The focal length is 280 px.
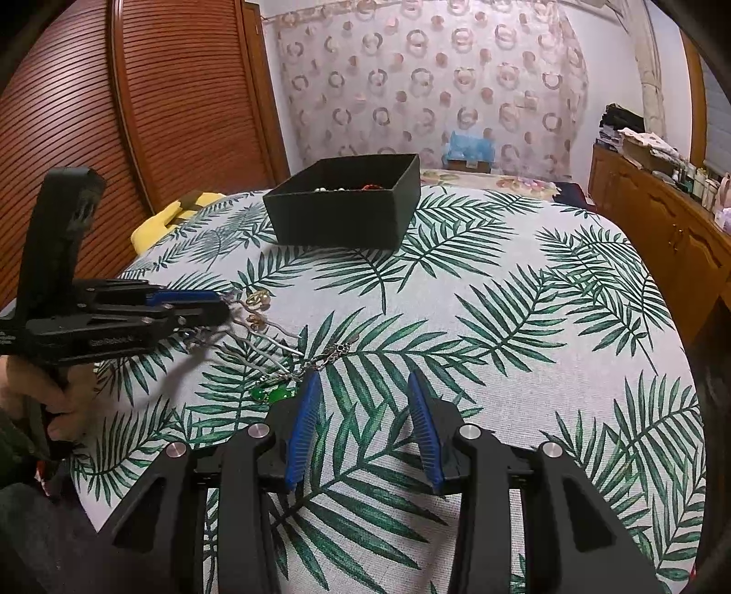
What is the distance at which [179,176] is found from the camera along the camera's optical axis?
80.7cm

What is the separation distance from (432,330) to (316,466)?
4.08 inches

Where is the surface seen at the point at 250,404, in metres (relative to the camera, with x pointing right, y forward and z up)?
(-0.065, 0.147, -0.055)

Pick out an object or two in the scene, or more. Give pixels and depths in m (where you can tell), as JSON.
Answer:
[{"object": "table", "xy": [526, 296], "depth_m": 0.179}, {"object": "green pendant", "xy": [272, 393]}, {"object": "slatted wooden door", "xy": [137, 114]}]

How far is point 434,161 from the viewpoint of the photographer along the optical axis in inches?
73.80

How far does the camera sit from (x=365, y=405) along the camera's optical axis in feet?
0.459

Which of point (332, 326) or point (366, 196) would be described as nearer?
point (332, 326)

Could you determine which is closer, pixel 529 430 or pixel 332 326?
pixel 529 430

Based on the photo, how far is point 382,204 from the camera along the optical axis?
211 millimetres

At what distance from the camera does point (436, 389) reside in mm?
140

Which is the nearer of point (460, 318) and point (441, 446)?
point (441, 446)

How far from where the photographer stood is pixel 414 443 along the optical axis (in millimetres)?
121

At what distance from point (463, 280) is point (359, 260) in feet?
0.289

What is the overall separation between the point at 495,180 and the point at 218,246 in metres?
1.261

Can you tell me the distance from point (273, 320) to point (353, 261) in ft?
0.278

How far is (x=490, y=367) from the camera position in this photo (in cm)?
14.4

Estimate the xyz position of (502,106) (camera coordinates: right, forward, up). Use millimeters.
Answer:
(967, 1407, 1405)

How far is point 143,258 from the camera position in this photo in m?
0.348
